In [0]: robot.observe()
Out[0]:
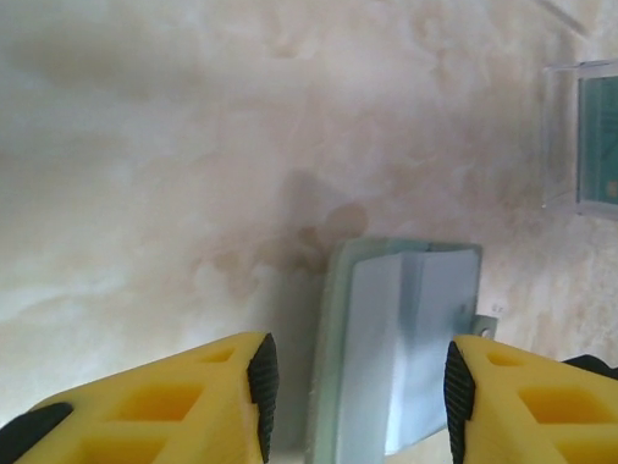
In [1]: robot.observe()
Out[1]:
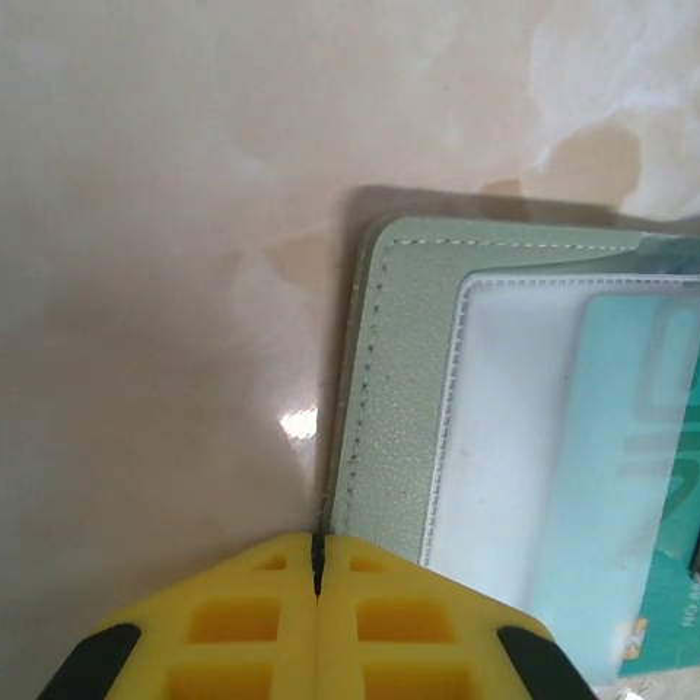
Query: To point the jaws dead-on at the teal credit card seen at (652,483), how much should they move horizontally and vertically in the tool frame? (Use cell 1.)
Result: 65 millimetres right and 1 millimetre up.
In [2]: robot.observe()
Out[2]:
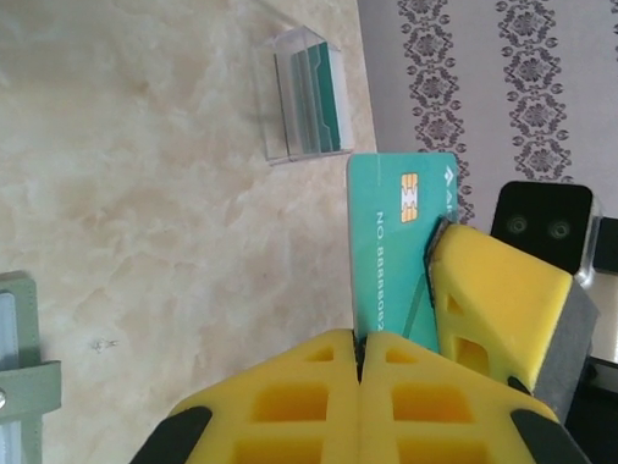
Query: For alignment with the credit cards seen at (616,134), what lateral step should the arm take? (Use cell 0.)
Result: It comes to 175 millimetres right.
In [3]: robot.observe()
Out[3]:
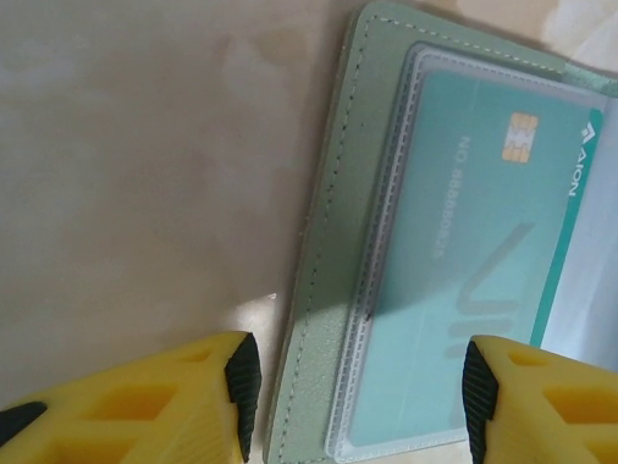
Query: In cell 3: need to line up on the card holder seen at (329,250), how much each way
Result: I'd say 7 millimetres left and 14 millimetres up.
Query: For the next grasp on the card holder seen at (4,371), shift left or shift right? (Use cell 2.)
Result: Left, as far as I can tell.
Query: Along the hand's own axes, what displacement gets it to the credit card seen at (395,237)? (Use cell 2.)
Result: Move the gripper 7 millimetres right, 15 millimetres up and 19 millimetres forward.
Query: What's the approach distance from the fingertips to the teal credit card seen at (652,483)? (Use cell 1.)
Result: 20 millimetres forward.
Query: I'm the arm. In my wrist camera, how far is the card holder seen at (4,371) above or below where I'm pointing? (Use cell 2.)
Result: A correction of 89 millimetres down.
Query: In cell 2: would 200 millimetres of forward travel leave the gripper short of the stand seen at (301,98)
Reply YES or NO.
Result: YES
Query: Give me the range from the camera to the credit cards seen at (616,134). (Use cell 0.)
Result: Approximately 328 millimetres.
